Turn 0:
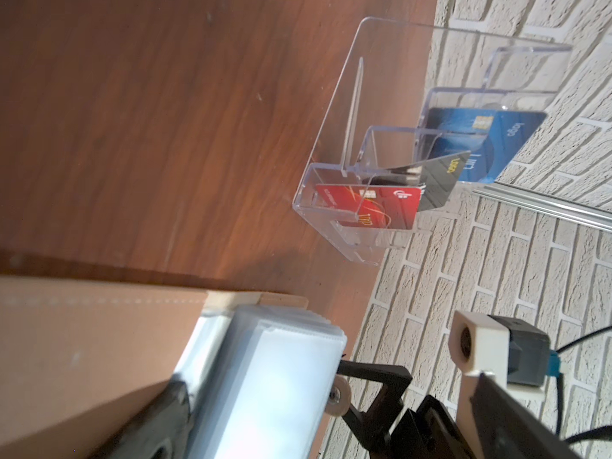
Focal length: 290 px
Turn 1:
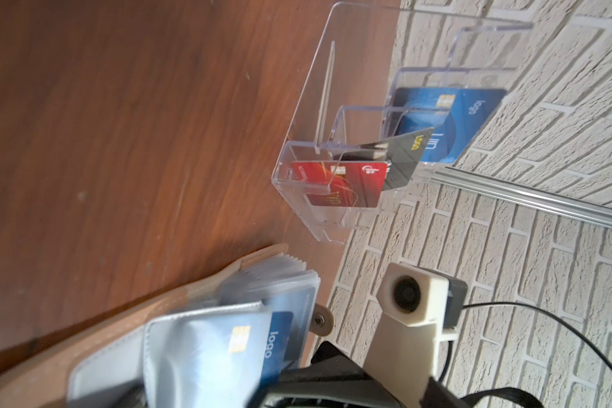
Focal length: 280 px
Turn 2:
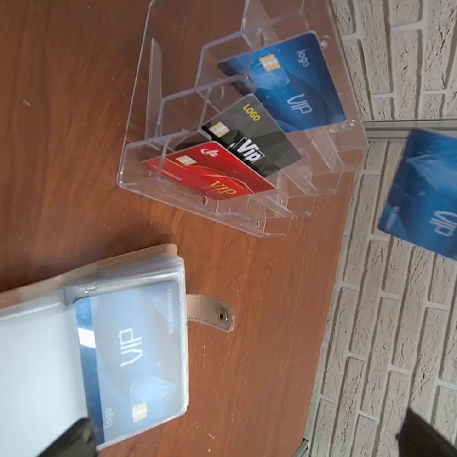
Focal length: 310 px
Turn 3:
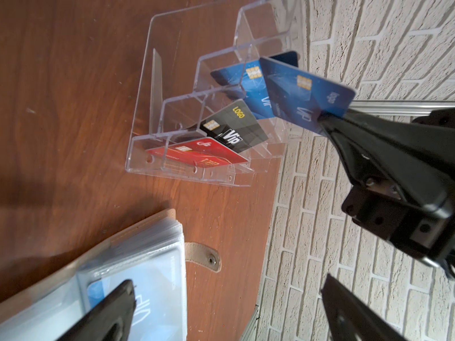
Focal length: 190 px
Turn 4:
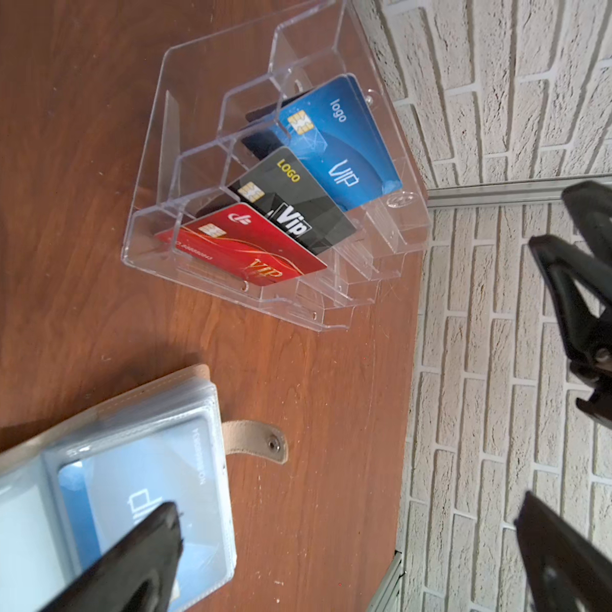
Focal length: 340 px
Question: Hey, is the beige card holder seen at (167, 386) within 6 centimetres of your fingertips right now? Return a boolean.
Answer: false

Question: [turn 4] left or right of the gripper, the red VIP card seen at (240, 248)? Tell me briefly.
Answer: Left, that's it.

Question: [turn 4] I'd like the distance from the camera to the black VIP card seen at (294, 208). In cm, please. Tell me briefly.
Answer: Roughly 17.9 centimetres from the viewpoint.

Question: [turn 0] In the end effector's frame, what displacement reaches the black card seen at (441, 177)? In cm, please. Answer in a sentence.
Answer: I'd say 5.9 centimetres to the right, 3.9 centimetres up and 8.7 centimetres forward.

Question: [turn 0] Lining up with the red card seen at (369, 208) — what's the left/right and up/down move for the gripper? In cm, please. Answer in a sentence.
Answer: The offset is 2.1 centimetres to the right and 2.1 centimetres up.

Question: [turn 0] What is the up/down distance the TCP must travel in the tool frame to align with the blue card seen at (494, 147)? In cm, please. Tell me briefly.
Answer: Moving 5.1 centimetres up aligns it.

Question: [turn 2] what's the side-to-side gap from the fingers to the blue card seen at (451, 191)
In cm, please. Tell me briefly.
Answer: 11.6 centimetres to the right, more or less.

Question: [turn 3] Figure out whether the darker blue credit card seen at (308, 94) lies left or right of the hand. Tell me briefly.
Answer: My answer: right.

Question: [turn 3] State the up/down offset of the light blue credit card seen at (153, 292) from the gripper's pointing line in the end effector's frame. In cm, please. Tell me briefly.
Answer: 3.7 centimetres down.

